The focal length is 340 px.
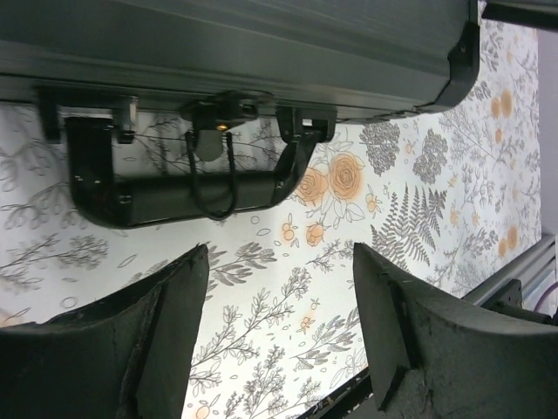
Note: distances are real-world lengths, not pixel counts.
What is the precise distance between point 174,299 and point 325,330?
0.205 meters

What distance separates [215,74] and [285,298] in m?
0.180

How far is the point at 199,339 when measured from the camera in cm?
21.4

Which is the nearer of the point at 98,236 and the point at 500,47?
the point at 98,236

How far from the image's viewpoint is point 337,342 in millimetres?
293

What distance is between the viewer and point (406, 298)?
0.089 metres

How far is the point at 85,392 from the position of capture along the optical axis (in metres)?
0.061

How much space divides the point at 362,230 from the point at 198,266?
202 millimetres

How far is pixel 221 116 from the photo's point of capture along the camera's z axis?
0.163 meters

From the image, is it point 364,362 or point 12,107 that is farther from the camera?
point 364,362

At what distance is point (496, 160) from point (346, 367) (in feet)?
1.199

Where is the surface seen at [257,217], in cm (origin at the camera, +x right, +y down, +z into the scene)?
(-1.8, 0.5, 23.7)

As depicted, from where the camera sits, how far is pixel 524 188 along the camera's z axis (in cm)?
54.7

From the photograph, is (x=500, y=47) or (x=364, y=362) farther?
(x=500, y=47)

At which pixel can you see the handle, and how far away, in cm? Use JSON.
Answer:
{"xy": [174, 194], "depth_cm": 18.0}

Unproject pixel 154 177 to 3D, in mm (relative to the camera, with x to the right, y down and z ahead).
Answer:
(-73, -19, 193)

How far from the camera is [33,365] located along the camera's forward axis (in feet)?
0.163

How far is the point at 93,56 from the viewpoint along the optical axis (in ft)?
0.311
